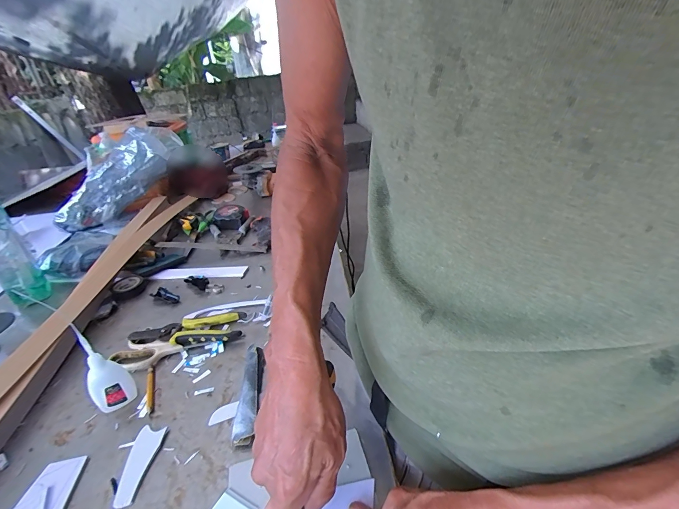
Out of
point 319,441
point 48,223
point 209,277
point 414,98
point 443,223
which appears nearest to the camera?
point 414,98

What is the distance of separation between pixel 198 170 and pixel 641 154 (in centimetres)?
119.7

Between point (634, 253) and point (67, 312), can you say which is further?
point (67, 312)

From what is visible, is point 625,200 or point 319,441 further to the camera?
point 319,441

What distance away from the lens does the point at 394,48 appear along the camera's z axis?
17.9 cm

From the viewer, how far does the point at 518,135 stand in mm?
147

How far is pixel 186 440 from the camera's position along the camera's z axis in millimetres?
388

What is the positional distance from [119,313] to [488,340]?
25.25 inches

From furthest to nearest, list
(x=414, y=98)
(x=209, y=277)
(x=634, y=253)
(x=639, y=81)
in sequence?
(x=209, y=277), (x=414, y=98), (x=634, y=253), (x=639, y=81)

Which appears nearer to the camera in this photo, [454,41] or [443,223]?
[454,41]

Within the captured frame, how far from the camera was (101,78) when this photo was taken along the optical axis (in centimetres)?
220.0

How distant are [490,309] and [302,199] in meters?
0.204

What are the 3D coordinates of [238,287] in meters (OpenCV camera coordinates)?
(-0.192, 0.062, 0.652)

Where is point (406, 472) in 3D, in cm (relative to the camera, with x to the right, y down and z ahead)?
(6.9, 22.5, 35.3)

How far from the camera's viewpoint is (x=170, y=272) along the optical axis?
703 millimetres

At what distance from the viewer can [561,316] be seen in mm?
179

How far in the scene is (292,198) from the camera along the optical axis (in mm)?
337

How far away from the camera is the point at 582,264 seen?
0.161m

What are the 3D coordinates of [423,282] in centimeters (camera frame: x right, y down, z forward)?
(5.8, 1.9, 23.4)

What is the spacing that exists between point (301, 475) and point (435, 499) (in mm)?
98

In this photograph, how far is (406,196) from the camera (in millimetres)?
227

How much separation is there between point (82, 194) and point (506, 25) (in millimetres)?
1093

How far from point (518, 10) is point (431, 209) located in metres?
0.103
